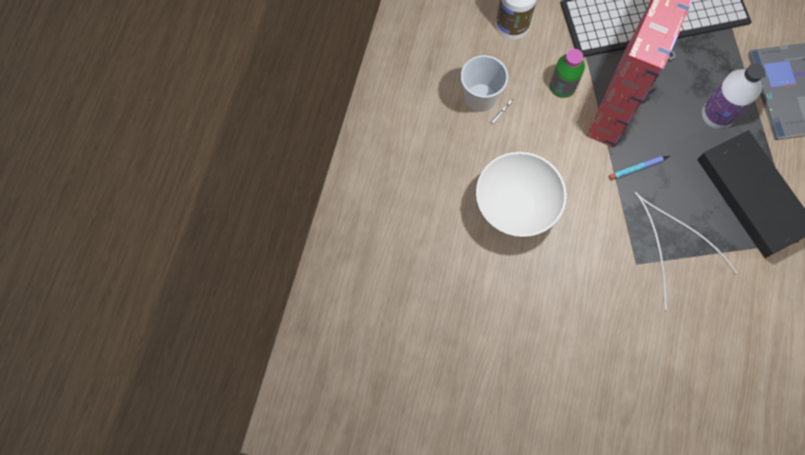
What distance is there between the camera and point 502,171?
53.90 inches

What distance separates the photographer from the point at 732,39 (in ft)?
4.84

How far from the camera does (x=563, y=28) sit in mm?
1488

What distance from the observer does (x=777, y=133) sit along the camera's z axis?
1395mm

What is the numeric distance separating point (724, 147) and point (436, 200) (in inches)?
21.39

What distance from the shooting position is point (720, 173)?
135.0 centimetres

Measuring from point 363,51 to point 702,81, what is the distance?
41.55 inches

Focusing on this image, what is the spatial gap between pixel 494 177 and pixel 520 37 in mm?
319

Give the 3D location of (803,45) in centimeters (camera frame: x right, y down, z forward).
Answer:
(78.9, -36.0, 145.1)

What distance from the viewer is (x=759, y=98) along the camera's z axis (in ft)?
4.71

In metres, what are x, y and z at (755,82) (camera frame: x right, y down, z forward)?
(0.613, -0.252, 1.281)

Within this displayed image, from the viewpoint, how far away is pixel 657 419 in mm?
1255

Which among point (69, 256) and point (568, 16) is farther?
point (69, 256)

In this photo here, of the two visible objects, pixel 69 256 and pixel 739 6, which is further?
pixel 69 256

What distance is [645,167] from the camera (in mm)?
1386

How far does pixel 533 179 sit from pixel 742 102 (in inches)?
15.39

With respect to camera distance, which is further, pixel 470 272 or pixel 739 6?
pixel 739 6
